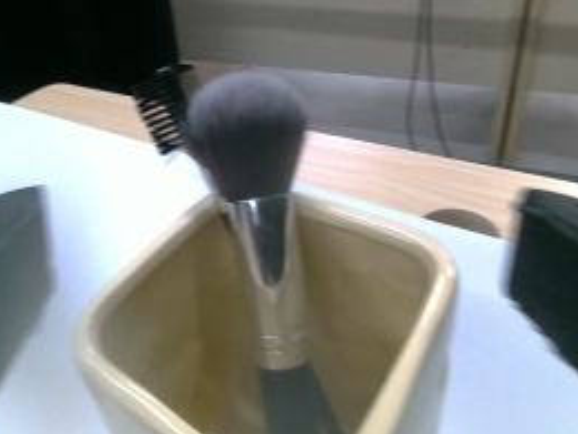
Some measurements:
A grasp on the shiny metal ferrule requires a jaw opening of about 1.7 centimetres.
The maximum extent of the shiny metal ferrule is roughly 4.9 centimetres.
